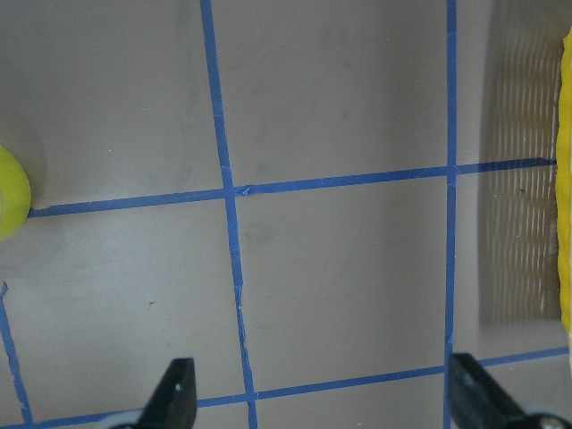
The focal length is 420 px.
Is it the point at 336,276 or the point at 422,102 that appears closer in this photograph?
the point at 422,102

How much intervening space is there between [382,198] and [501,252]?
15.7cm

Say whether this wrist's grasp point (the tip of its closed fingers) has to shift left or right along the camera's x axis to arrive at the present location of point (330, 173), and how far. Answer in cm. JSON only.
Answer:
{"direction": "right", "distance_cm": 3.2}

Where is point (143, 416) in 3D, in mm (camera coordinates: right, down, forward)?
(-39, 54, 111)

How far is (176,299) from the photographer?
440mm

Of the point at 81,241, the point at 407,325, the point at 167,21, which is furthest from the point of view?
the point at 407,325

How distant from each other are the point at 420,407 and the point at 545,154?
0.329 metres

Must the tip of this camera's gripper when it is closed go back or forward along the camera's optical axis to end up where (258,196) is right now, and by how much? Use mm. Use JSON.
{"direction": "forward", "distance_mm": 265}

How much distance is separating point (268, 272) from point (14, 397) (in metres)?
0.306

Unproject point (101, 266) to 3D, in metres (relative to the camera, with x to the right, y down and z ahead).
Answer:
(-0.190, 0.053, 0.423)

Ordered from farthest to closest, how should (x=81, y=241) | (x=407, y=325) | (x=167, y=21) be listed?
(x=407, y=325) → (x=81, y=241) → (x=167, y=21)

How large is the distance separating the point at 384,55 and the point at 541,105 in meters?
0.178

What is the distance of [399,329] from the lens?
0.479 m

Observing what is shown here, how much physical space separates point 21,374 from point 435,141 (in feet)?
1.650

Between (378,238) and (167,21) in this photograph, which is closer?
(167,21)

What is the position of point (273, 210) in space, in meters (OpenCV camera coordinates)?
(-0.014, -0.004, 0.430)

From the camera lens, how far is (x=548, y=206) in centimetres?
46.4

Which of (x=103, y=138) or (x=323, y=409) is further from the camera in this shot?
(x=323, y=409)

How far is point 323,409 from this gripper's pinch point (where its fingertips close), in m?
0.377

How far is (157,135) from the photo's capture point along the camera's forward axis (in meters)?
0.400

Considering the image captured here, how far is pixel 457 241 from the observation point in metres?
0.461

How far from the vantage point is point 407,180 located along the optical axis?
0.439m

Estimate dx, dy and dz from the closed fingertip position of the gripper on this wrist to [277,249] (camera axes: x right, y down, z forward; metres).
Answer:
(-0.023, -0.020, 0.280)

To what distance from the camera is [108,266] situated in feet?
1.392

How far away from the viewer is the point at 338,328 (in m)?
0.470

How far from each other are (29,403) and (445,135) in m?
0.531

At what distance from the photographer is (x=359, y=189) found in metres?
0.435
